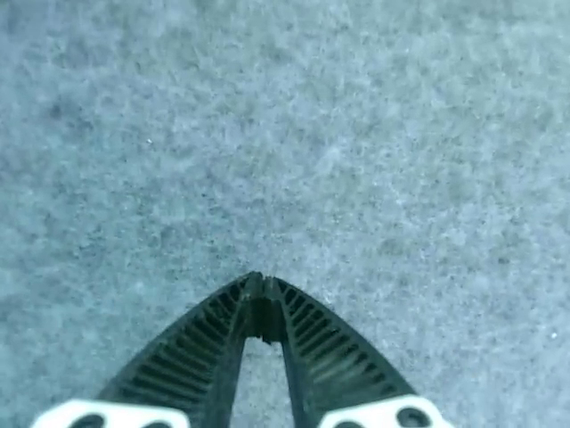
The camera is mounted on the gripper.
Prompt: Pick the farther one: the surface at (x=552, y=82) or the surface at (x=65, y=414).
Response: The surface at (x=552, y=82).

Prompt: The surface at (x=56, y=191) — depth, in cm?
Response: ~13.4 cm.

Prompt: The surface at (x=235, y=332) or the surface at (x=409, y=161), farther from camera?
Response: The surface at (x=409, y=161).

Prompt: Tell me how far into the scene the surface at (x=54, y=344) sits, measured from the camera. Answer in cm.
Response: ~12.9 cm.

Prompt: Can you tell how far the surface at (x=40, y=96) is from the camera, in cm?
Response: ~13.6 cm.

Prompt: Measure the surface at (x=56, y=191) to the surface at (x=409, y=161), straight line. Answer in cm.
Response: ~12.1 cm.

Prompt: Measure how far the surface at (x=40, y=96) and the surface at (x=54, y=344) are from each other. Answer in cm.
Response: ~8.2 cm.

